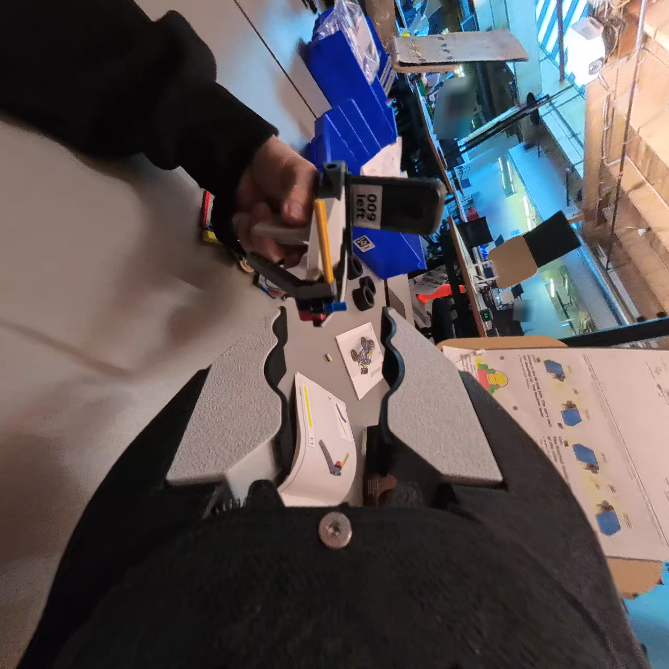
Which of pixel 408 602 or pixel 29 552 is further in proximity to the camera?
pixel 29 552

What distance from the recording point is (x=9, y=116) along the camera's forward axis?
0.599 ft

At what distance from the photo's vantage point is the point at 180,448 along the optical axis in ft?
0.220

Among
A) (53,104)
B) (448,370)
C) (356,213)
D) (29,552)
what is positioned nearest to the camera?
(448,370)

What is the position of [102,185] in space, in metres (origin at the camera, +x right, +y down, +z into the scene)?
(-0.179, -0.115, 0.217)

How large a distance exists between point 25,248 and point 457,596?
26.0 centimetres

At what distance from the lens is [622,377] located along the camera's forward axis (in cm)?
44.0

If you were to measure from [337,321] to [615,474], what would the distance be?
43.7 centimetres

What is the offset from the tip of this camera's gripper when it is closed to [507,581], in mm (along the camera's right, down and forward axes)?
(27, 53, -109)

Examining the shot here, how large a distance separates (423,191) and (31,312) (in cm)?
28.4

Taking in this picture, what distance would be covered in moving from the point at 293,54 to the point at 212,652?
870 mm

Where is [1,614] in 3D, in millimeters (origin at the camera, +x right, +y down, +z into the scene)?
(-154, 129, 129)

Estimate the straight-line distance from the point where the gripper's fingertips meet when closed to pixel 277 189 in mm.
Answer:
129

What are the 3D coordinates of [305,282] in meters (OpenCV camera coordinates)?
(-0.016, -0.028, 0.150)

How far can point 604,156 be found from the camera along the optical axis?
4.749m

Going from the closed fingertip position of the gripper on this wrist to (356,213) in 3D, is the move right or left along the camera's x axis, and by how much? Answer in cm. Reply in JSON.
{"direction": "right", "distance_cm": 2.1}

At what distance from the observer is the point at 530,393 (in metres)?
0.447

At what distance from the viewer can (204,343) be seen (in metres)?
0.251

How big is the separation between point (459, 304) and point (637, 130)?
466.2 cm

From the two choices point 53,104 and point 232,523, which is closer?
point 232,523

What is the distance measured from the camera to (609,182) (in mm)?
4945

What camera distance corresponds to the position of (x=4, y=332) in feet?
0.507

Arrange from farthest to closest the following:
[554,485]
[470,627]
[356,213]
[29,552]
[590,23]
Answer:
[590,23] > [356,213] > [29,552] > [554,485] > [470,627]

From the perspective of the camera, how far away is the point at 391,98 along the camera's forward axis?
343.5cm

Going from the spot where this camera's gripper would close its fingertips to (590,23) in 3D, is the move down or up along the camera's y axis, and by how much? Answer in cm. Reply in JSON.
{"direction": "up", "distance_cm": 366.7}

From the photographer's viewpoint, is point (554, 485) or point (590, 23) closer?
point (554, 485)

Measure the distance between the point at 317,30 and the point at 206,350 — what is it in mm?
831
